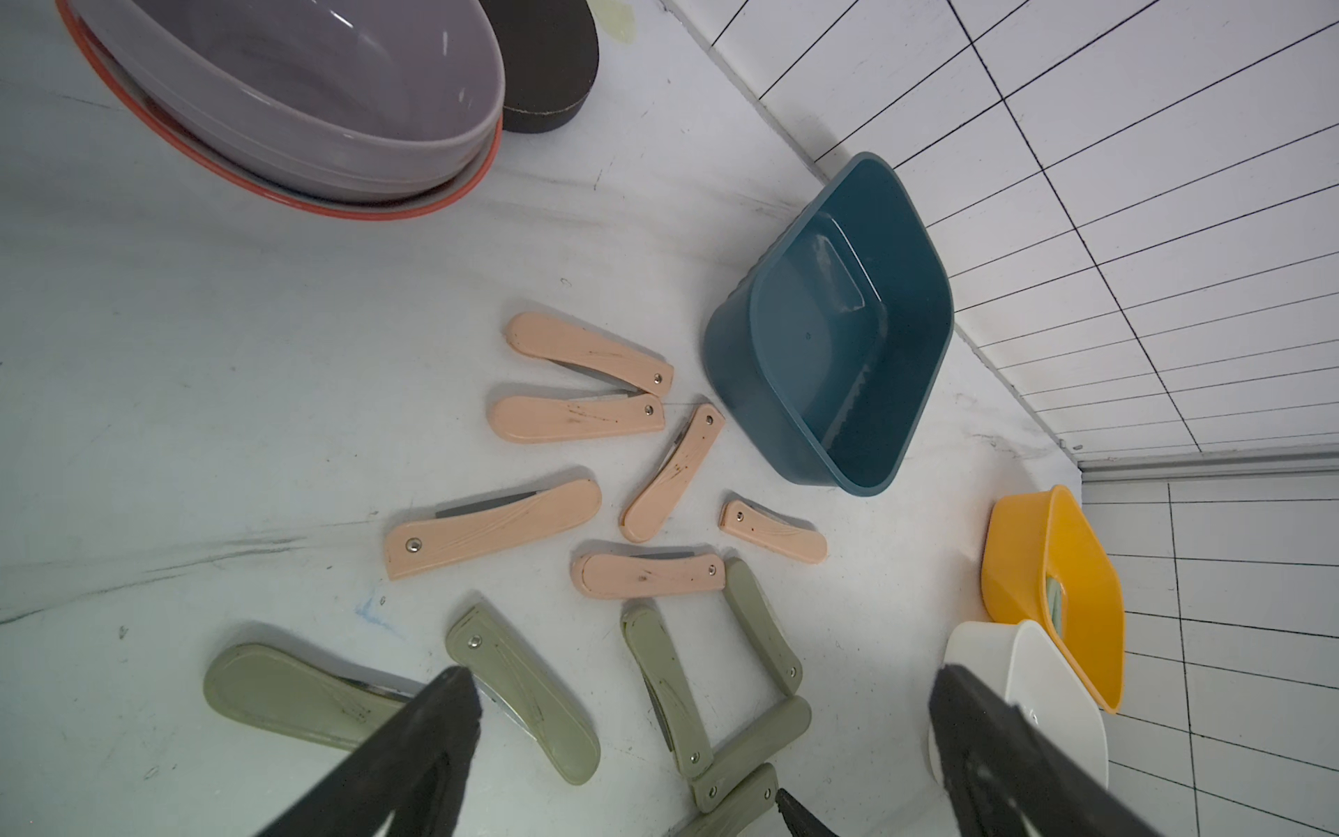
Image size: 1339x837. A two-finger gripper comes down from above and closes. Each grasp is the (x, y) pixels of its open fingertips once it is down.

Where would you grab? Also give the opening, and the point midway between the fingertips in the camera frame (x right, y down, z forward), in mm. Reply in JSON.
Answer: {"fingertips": [[571, 462], [589, 320]], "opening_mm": 78, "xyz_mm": [-63, -16, 263]}

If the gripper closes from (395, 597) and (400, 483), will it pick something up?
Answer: No

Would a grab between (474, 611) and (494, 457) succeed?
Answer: No

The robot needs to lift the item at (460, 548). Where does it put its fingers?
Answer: [[495, 481], [513, 569]]

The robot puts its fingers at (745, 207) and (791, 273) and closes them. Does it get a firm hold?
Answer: Yes

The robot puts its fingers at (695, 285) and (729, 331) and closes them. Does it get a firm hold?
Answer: No

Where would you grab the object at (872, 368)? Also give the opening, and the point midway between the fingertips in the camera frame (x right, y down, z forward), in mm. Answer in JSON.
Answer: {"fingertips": [[769, 187], [806, 248]], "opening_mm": 49, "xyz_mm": [70, -137, 342]}

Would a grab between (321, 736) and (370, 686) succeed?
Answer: No

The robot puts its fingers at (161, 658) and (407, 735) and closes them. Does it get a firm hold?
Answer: Yes

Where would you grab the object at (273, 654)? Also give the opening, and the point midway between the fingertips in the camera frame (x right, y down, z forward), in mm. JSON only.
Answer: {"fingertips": [[255, 763], [342, 633]], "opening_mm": 44, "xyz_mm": [-150, 98, 179]}

